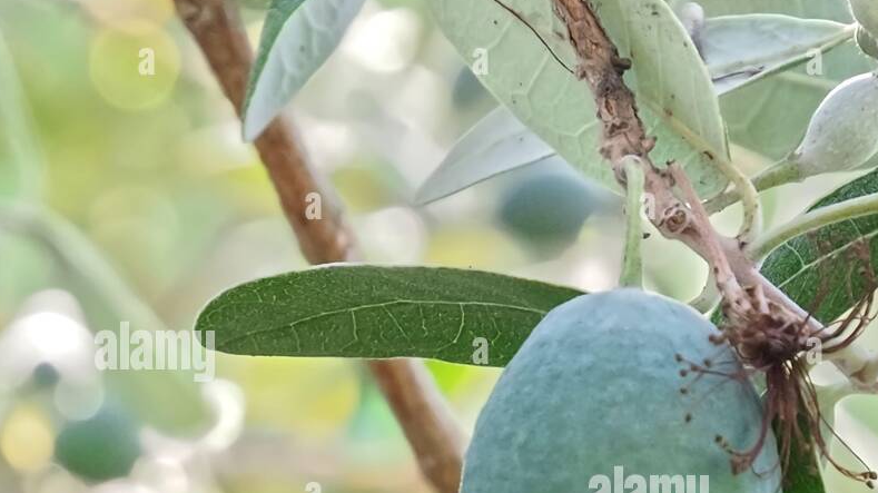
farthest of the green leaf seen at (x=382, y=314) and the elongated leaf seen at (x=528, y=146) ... elongated leaf
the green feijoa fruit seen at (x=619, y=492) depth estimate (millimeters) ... 281
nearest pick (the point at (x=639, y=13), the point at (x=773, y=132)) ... point at (x=639, y=13)
